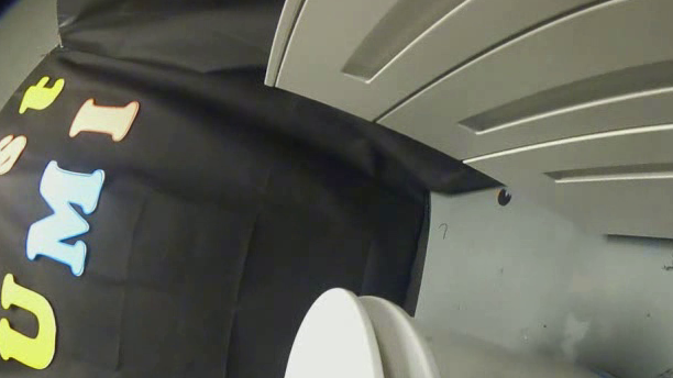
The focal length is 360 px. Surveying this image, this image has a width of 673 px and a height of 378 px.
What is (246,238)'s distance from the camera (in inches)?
38.86

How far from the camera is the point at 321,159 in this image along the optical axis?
43.21 inches

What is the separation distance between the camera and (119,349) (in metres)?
0.81

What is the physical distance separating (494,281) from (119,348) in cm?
102.0

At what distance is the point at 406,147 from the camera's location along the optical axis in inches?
36.17

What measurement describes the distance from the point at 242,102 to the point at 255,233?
1.491ft

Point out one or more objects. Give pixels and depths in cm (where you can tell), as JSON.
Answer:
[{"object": "grey panelled door", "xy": [591, 68], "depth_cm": 15.4}, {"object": "seat", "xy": [406, 354]}, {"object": "black cloth wall", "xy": [173, 332], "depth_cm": 85.7}]

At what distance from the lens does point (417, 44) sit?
0.687ft

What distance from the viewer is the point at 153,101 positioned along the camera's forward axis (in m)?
1.08

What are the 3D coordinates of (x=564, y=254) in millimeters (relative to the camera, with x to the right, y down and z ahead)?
(380, 110, 509)

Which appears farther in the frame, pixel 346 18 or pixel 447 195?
pixel 447 195

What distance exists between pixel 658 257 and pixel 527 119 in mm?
348

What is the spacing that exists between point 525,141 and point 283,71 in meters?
0.21

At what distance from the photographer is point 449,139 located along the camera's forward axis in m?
0.33

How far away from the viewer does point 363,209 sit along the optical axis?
1069mm

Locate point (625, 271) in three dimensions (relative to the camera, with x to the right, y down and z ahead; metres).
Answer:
(0.410, 0.113, 0.384)

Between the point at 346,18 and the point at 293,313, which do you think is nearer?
the point at 346,18

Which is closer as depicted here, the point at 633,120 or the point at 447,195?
the point at 633,120
